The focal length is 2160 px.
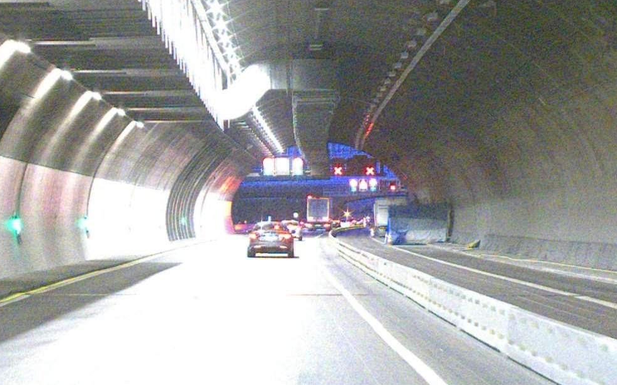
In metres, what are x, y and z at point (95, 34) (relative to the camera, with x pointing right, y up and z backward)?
(-4.24, 3.11, -42.89)

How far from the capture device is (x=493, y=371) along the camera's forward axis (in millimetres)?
21573

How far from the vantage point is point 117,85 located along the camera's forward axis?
61.0 m

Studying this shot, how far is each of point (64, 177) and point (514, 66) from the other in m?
15.7

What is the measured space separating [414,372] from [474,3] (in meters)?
39.8

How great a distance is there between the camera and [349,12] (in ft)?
232

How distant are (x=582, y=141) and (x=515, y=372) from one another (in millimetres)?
50221

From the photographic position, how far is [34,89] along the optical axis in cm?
4881

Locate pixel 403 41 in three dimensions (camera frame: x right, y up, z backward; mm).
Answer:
(3461, 5478, -78844)

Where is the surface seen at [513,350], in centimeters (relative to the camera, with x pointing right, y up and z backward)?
(238, -183, -2507)

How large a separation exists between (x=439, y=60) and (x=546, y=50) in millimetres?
17480

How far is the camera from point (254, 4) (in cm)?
6351

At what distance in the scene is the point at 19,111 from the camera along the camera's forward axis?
51110 mm

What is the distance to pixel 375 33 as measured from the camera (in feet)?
257

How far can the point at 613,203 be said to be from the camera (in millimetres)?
67416

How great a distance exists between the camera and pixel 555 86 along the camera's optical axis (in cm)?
6700
